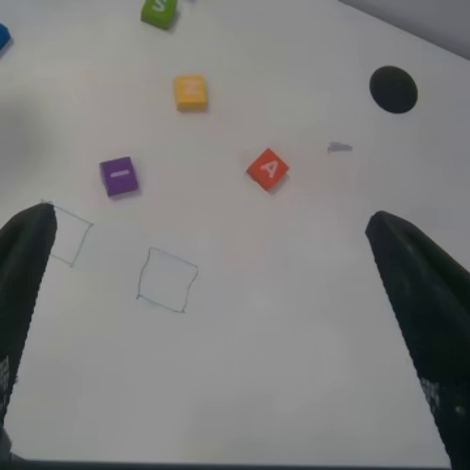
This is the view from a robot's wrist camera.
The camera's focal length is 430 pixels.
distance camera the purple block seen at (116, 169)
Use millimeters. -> 398
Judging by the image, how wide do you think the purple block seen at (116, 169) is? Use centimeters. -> 3.0
